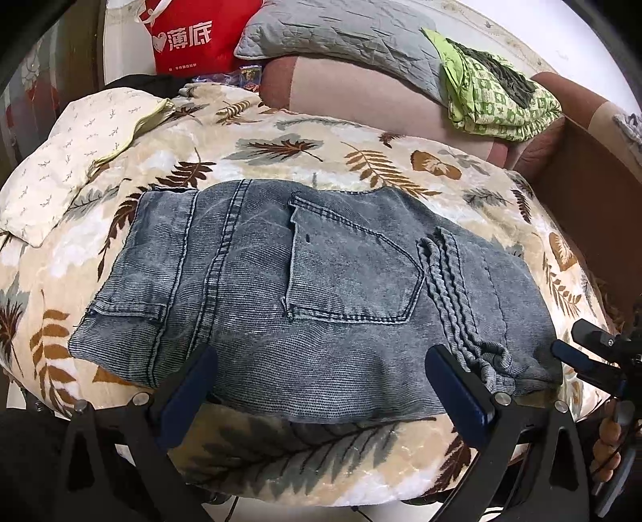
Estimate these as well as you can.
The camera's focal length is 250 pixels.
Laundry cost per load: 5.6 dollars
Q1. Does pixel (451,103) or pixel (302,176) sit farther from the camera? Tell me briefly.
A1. Comparing pixel (451,103) with pixel (302,176), the object at greater depth is pixel (451,103).

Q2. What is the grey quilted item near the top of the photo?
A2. It looks like a pillow or cushion with a grey quilted cover.

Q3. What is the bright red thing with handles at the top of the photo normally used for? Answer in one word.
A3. Carrying

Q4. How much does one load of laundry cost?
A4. One load of laundry costs 5.6 dollars.

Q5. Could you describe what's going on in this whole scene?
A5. A folded piece of grey denim lies on a cushioned surface covered with a cream fabric printed with brown and grey leaves. Behind it are a grey quilted pillow, a green checked cloth and a red bag. Dark gripper arms reach in from the lower corners, and someone's fingers show at the right edge.

